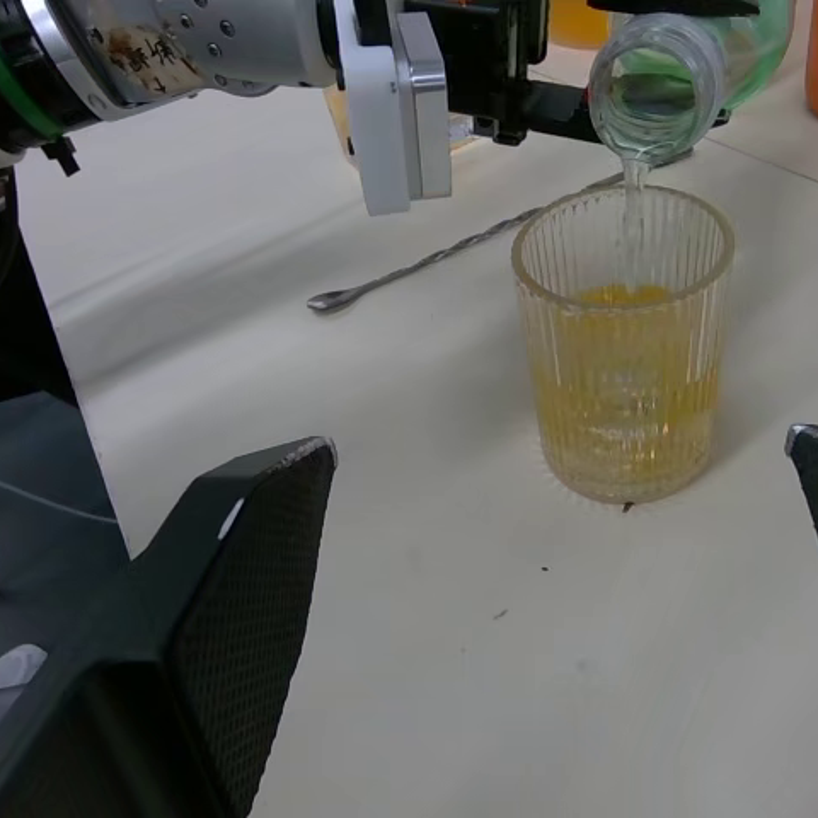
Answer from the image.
A grasp on the yellow liquid at pixel (x=604, y=365) requires a jaw opening of about 62 mm.
The camera depth at the yellow liquid at pixel (x=604, y=365) is 212 mm.
